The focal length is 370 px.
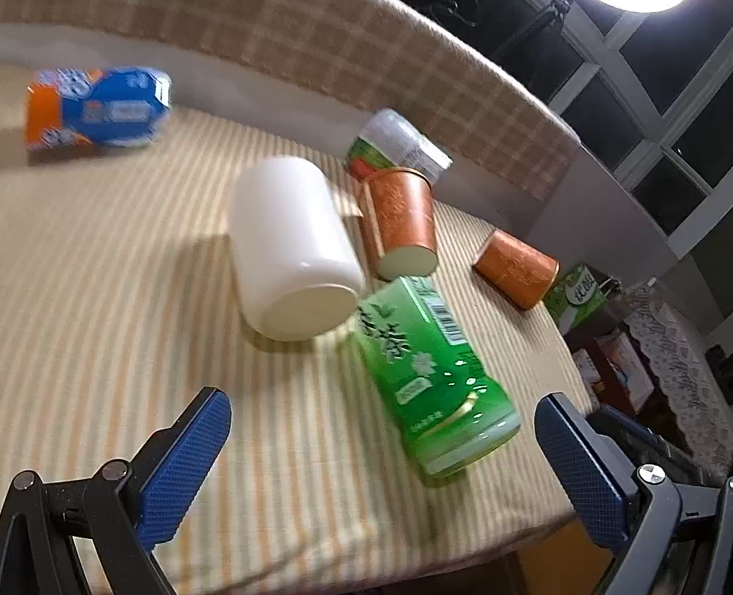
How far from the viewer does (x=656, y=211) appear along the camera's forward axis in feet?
5.026

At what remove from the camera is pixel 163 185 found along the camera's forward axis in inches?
9.84

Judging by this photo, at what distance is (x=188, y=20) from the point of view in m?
0.265

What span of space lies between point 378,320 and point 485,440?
0.097 metres

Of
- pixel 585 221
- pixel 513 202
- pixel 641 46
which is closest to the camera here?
pixel 513 202

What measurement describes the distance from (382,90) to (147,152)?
266 millimetres

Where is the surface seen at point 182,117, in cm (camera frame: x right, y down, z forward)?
(-19.1, -18.4, 31.7)

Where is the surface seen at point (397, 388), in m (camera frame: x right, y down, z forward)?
(0.018, 0.054, 0.216)

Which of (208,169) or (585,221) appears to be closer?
(208,169)

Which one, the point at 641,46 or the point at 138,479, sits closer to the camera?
the point at 138,479

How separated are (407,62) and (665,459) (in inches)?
16.81

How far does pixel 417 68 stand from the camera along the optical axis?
36.4 centimetres

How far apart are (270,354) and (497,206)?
489 mm

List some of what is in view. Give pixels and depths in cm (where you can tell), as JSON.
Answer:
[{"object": "orange cup", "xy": [399, 218], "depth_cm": 29.7}, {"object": "white cup", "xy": [291, 244], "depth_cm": 18.7}, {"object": "checked cushion", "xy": [257, 29], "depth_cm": 29.4}, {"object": "striped table", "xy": [46, 329]}, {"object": "green cup", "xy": [431, 378], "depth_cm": 20.4}]

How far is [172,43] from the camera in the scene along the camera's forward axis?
0.279 m

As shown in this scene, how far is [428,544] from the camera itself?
18.3cm

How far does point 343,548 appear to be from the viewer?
0.160 meters

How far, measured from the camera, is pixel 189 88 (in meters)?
0.331
